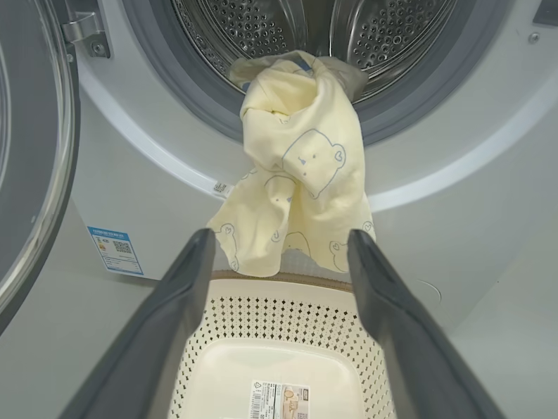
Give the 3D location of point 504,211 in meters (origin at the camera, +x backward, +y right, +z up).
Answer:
(-0.366, 0.242, -0.003)

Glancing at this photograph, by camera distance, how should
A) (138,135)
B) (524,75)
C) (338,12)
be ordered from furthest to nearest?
(338,12), (138,135), (524,75)

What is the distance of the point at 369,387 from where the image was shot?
1.488ft

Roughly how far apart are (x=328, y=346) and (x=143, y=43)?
0.463 metres

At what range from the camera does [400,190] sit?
0.380 metres

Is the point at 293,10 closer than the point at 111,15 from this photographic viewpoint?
No

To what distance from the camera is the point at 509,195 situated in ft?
1.149

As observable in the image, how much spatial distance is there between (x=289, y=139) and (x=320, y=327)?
0.304 metres

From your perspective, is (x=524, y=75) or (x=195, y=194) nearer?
(x=524, y=75)

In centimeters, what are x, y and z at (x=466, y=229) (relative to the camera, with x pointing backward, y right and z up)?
(-39.1, 21.4, -2.3)

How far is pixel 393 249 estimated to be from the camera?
43.4cm

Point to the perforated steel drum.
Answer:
(394, 1)

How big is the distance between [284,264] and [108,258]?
292 mm

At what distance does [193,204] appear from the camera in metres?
0.436

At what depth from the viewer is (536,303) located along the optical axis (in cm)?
60.4

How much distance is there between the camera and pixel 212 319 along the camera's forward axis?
0.494 m

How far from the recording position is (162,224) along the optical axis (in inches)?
18.69

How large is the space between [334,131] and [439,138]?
0.107 metres
